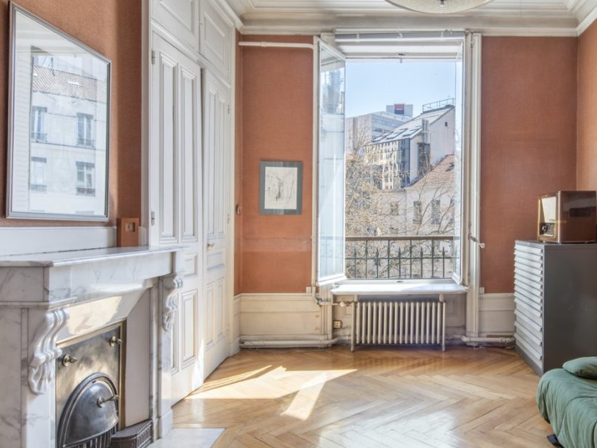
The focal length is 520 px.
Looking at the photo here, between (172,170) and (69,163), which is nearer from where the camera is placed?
(69,163)

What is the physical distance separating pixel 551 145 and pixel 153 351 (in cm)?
381

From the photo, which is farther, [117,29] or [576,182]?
[576,182]

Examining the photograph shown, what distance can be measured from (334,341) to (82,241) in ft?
9.39

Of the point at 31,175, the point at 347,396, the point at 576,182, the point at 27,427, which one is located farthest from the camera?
the point at 576,182

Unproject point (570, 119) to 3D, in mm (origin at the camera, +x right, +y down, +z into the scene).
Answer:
(2608, -1014, 4557)

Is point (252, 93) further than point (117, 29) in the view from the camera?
Yes

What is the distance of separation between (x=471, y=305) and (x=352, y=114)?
2392 mm

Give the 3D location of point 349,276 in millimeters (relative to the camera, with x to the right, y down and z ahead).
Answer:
(602, 584, 5736)

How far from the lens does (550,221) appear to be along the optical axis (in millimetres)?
3891

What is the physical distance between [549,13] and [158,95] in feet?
11.5

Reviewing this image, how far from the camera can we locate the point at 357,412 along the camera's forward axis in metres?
3.30

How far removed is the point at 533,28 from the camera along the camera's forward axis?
4.59 metres

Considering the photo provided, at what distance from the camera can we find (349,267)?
5766 mm

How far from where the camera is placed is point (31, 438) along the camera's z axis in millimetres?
2107

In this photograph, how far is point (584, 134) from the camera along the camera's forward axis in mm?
4325

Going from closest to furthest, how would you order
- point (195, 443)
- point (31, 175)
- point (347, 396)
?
point (31, 175) → point (195, 443) → point (347, 396)

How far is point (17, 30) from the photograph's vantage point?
8.10 ft

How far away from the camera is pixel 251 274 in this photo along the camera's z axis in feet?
17.2

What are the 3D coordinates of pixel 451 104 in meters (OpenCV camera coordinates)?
(1.62, -1.26, 5.29)

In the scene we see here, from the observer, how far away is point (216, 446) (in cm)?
298

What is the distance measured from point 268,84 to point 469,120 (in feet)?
6.42

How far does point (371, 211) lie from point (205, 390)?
266 cm
